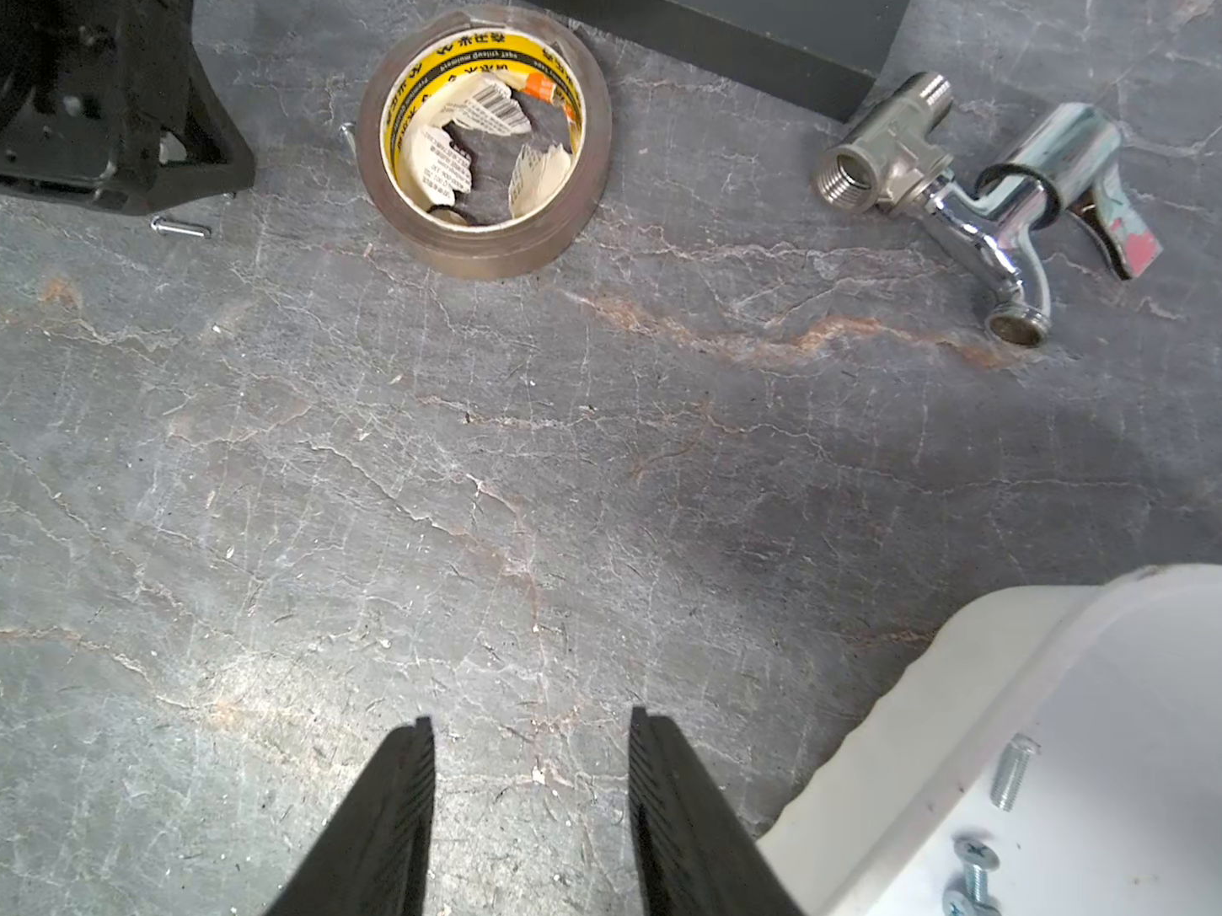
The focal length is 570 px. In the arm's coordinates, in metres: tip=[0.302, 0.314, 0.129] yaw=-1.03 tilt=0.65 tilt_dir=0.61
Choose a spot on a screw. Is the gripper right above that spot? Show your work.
Screw: at (1001, 801)
Going straight down, the gripper lands at: (551, 656)
Offset right in the picture ≈ 0.151 m
Offset up in the picture ≈ -0.040 m
Picture right, in the arm's axes = (cos(yaw), sin(yaw)) = (cos(-1.03), sin(-1.03)) = (0.515, -0.857)
Picture up, in the arm's axes = (-sin(yaw), cos(yaw)) = (0.857, 0.515)
Move = offset right × picture right + offset up × picture up = 0.151 × (0.515, -0.857) + (-0.040) × (0.857, 0.515) = (0.043, -0.150) m
Target = tip + move = (0.302, 0.314) + (0.043, -0.150) = (0.345, 0.164) m
Length of the move = √(0.043² + (-0.150)²) = 0.156 m
Lined up (within 0.02 m)? 0.156 ≥ 0.02, so no
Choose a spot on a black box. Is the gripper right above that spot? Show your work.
Black box: at (788, 25)
Going straight down, the gripper lands at: (551, 656)
Offset right in the picture ≈ 0.089 m
Offset up in the picture ≈ 0.218 m
Picture right, in the arm's axes = (cos(yaw), sin(yaw)) = (cos(-1.03), sin(-1.03)) = (0.515, -0.857)
Picture up, in the arm's axes = (-sin(yaw), cos(yaw)) = (0.857, 0.515)
Move = offset right × picture right + offset up × picture up = 0.089 × (0.515, -0.857) + 0.218 × (0.857, 0.515) = (0.233, 0.036) m
Target = tip + move = (0.302, 0.314) + (0.233, 0.036) = (0.535, 0.350) m
Length of the move = √(0.233² + 0.036²) = 0.236 m
Lined up (within 0.02 m)? 0.236 ≥ 0.02, so no
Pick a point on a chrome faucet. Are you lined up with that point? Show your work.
Chrome faucet: at (883, 169)
Going straight down, the gripper lands at: (551, 656)
Offset right in the picture ≈ 0.119 m
Offset up in the picture ≈ 0.162 m
Picture right, in the arm's axes = (cos(yaw), sin(yaw)) = (cos(-1.03), sin(-1.03)) = (0.515, -0.857)
Picture up, in the arm's axes = (-sin(yaw), cos(yaw)) = (0.857, 0.515)
Move = offset right × picture right + offset up × picture up = 0.119 × (0.515, -0.857) + 0.162 × (0.857, 0.515) = (0.200, -0.019) m
Target = tip + move = (0.302, 0.314) + (0.200, -0.019) = (0.502, 0.295) m
Length of the move = √(0.200² + (-0.019)²) = 0.201 m
Lined up (within 0.02 m)? 0.201 ≥ 0.02, so no
